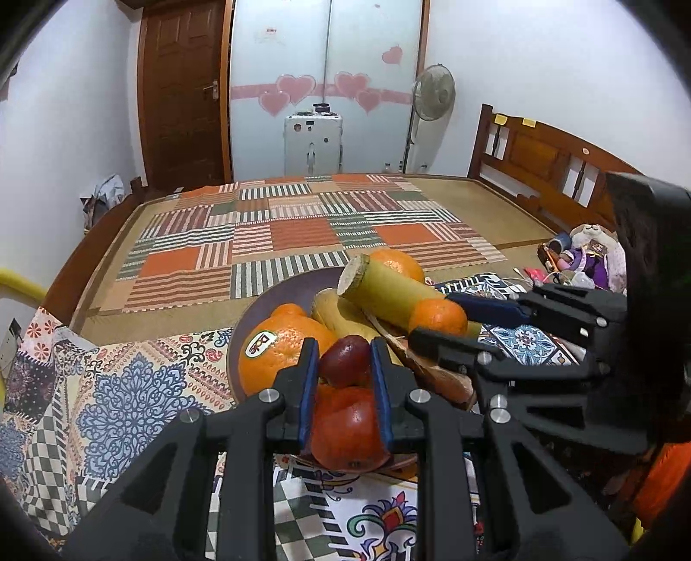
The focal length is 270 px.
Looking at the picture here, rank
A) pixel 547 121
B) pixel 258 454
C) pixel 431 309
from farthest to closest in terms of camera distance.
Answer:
pixel 547 121
pixel 431 309
pixel 258 454

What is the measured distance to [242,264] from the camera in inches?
24.33

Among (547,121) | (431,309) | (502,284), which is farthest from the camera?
(547,121)

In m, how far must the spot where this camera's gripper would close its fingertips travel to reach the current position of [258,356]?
0.05

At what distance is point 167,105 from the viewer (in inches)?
63.76

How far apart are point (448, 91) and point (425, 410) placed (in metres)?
1.94

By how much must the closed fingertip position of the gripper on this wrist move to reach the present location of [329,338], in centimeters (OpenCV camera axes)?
(-1.0, 0.2, 2.7)

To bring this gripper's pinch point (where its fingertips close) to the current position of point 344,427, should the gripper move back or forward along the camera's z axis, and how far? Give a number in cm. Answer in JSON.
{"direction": "back", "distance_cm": 2.1}

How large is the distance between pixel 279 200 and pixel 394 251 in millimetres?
802

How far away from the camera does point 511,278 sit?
652 mm

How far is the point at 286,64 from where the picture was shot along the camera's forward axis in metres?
1.39

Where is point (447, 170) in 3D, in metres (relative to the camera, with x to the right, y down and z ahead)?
(0.752, -0.807, 1.765)

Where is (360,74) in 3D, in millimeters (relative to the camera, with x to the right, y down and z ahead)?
(106, -1550, 1573)

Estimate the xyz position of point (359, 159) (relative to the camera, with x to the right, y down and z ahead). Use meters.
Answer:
(0.107, -0.973, 2.021)

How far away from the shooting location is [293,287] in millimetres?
250

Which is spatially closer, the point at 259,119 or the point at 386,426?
the point at 386,426

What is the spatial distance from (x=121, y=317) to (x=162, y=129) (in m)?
2.31

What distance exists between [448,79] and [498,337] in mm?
1826

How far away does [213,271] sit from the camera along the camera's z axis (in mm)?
586

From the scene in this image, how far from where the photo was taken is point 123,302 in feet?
1.54

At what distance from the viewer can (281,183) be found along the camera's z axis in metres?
1.08

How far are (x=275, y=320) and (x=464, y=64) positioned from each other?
204.7 centimetres

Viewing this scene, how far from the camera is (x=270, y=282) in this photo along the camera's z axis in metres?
0.57

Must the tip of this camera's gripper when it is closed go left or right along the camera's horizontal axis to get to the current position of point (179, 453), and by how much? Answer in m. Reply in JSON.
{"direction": "left", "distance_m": 0.044}

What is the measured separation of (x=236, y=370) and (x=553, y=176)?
1474mm

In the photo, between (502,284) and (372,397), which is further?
(502,284)

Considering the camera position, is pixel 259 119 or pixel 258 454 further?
pixel 259 119
